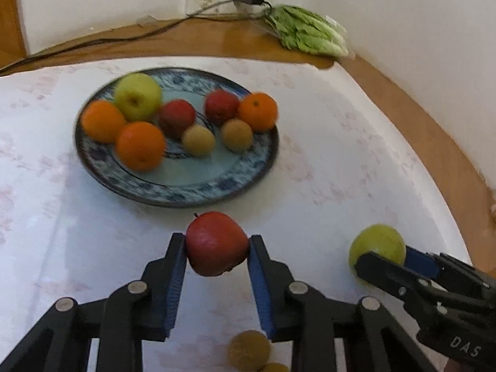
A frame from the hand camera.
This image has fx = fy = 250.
Input: Taking image rows numbered from the top, is the row of the red apple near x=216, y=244 minus the row of the small round brown fruit near x=236, y=135 negative or positive?
Output: positive
Input: Using a camera frame where z increases straight out from the lens, is the z value of the red apple larger than that of the small round brown fruit near x=236, y=135?
Output: no
